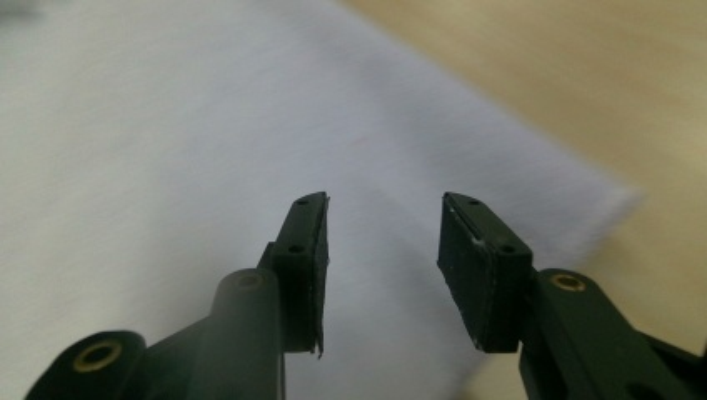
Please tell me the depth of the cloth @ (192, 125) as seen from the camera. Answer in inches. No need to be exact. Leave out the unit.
8
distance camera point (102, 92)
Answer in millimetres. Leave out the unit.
229
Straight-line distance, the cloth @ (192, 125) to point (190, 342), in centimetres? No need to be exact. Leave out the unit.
17
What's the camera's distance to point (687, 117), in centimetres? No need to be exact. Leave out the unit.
17
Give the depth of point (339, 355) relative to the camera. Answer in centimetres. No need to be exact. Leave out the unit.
14
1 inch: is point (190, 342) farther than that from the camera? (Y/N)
Y.
